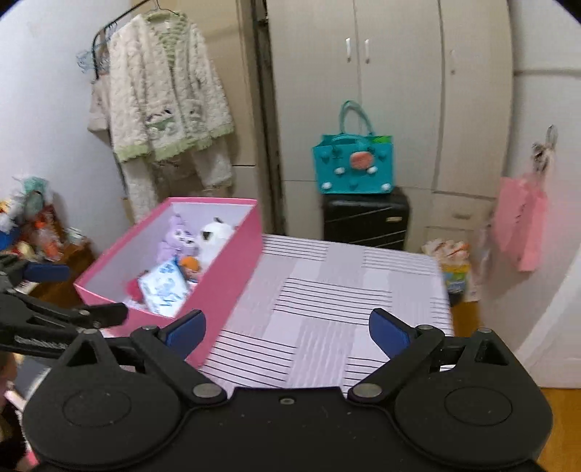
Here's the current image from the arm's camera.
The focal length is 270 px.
Prompt: closest to cam between the point at column 133, row 137 and the point at column 246, row 131?
[1] the point at column 246, row 131 [2] the point at column 133, row 137
Response: [2] the point at column 133, row 137

Prompt: closest to cam between the point at column 303, row 247 and the point at column 199, row 113?
[1] the point at column 303, row 247 [2] the point at column 199, row 113
Response: [1] the point at column 303, row 247

Prompt: closest to cam between the point at column 487, row 158 and the point at column 278, row 297?
[1] the point at column 487, row 158 [2] the point at column 278, row 297
Response: [2] the point at column 278, row 297

Prompt: What's the z-distance of the point at column 278, row 52 from the camera?
[1] 0.855 meters [2] 1.287 meters
Response: [1] 0.855 meters

Prompt: How much is the distance from the point at column 246, row 131 to the point at column 278, row 297?
[1] 0.409 meters [2] 0.648 meters [3] 1.026 meters [4] 0.258 meters
Response: [3] 1.026 meters

Prompt: Find the distance between the point at column 487, row 158 and the point at column 278, row 52.
[1] 1.804 meters [2] 0.970 meters
Response: [2] 0.970 meters

